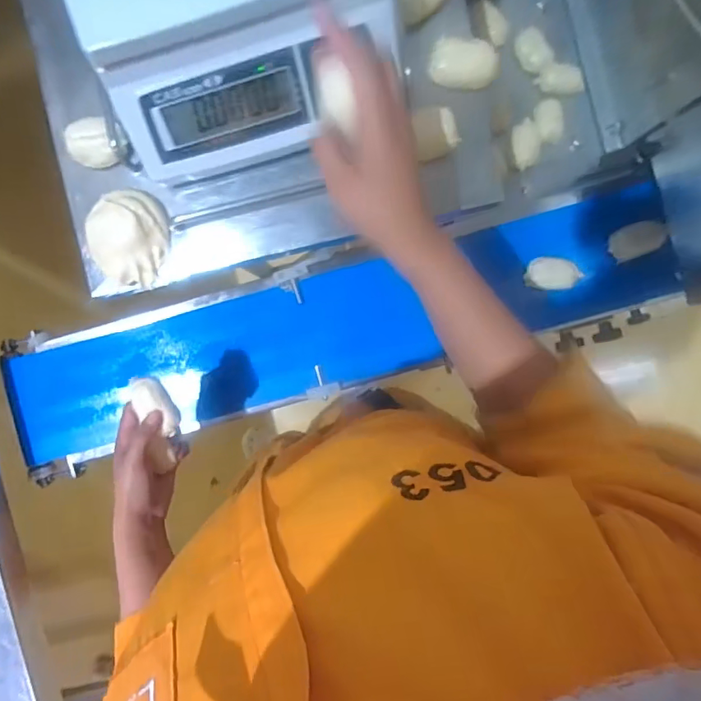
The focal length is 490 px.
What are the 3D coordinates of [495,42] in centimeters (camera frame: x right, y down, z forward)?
(19.2, -41.6, 68.2)

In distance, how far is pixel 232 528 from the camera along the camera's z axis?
0.890 ft

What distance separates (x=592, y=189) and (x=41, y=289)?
1.442 metres

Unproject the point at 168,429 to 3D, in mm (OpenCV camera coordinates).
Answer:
(-193, 83, 493)

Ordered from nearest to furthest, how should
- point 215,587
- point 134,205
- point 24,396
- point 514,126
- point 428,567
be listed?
point 428,567 → point 215,587 → point 134,205 → point 24,396 → point 514,126

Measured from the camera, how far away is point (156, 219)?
0.466 m

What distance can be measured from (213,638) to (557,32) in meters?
0.855

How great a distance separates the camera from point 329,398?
26.02 inches

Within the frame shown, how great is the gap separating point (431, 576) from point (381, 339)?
1.533 feet

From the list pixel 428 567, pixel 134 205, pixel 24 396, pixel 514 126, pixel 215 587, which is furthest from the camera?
pixel 514 126

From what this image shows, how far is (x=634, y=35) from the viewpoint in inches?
26.03

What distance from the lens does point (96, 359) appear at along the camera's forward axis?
0.659 meters

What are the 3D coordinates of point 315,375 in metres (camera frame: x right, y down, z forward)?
(-0.053, 0.036, 0.675)

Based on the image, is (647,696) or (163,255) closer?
(647,696)

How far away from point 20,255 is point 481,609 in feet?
5.533

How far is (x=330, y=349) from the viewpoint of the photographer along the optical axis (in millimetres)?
671

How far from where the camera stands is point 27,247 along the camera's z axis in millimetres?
1428

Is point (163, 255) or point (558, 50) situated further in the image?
point (558, 50)

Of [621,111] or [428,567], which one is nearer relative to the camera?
[428,567]

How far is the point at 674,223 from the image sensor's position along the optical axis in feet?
1.903

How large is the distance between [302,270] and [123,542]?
0.387 metres

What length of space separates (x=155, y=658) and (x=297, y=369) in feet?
1.503

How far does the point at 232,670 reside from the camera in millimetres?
208
